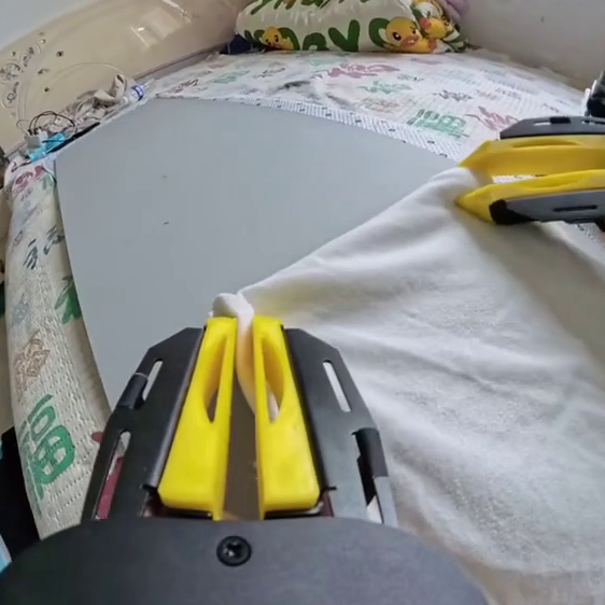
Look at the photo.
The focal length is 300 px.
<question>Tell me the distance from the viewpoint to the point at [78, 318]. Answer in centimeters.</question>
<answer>~34.3 centimetres</answer>
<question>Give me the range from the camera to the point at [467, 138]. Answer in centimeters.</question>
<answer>~50.1 centimetres</answer>
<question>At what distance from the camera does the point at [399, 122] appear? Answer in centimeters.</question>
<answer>~55.3 centimetres</answer>
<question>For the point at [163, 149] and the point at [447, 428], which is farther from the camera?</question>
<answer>the point at [163, 149]</answer>
